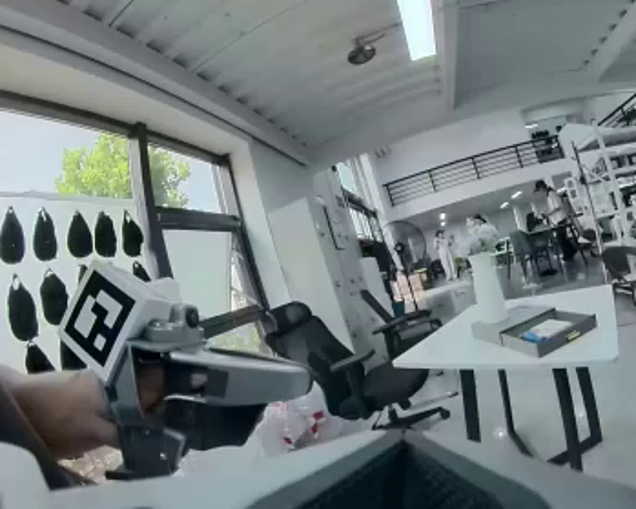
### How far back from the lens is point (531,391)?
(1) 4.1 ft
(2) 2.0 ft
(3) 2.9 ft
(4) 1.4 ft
(1) 4.1 ft

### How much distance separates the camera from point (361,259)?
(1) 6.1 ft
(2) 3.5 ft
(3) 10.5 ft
(3) 10.5 ft

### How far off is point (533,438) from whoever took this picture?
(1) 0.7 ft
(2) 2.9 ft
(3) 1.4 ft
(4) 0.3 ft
(2) 2.9 ft

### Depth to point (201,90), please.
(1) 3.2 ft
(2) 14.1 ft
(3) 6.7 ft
(3) 6.7 ft

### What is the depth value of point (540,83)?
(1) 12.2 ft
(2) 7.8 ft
(2) 7.8 ft

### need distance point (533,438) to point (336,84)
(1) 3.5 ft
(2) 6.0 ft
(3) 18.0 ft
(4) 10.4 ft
(4) 10.4 ft

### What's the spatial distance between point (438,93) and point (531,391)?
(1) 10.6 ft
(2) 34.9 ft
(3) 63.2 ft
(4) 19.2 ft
(1) 10.6 ft

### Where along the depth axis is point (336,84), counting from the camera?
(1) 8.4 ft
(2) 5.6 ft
(1) 8.4 ft

